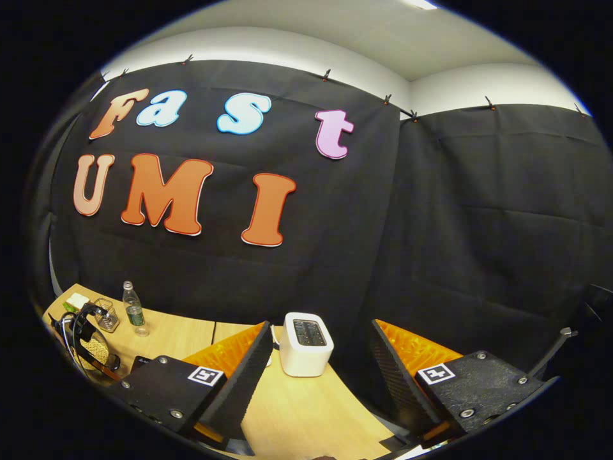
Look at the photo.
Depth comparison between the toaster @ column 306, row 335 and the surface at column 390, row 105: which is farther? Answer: The surface at column 390, row 105.
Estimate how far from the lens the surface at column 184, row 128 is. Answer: Approx. 0.565 m.
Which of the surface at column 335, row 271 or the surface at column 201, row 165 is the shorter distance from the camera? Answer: The surface at column 201, row 165.
